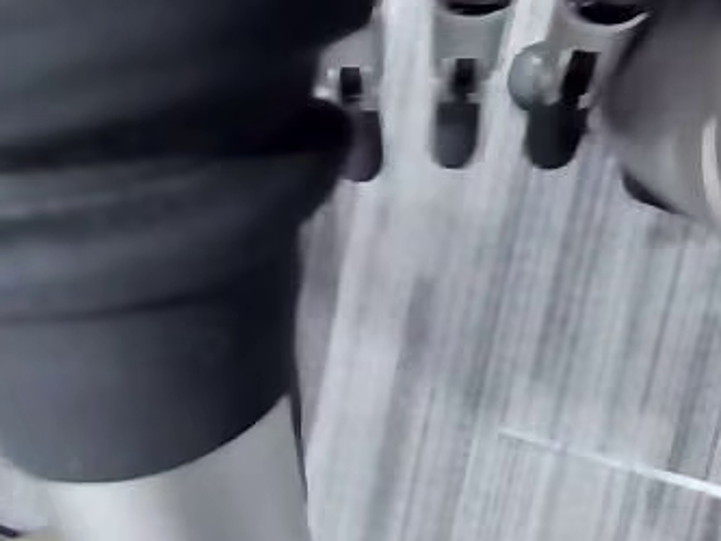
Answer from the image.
Between pixel (626, 462) and pixel (615, 9), the nearer to the camera turns out to be pixel (615, 9).
Between pixel (211, 513) and pixel (345, 195), the nearer to the camera turns out to be pixel (211, 513).
Between pixel (137, 301) and pixel (687, 102), the nearer to the camera turns out to be pixel (137, 301).
Pixel (24, 487) is at a depth of 0.84 m.
Measured in 3D, the distance from pixel (626, 462) to pixel (687, 102) is 0.56 m.
The direct distance between pixel (615, 9) and pixel (345, 195) works out to 0.55 m.
